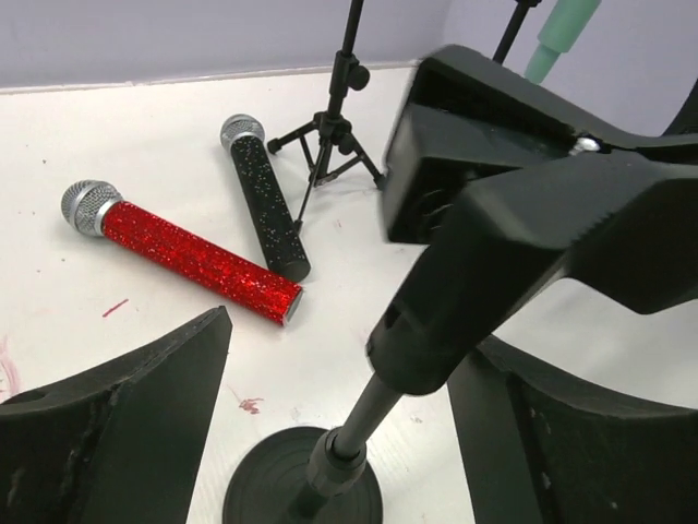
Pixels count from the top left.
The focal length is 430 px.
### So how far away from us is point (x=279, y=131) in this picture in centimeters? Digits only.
57.4

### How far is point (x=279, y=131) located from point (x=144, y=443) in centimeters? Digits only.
53.4

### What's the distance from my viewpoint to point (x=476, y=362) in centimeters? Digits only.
10.5

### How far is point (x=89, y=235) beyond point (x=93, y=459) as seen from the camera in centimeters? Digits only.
31.4

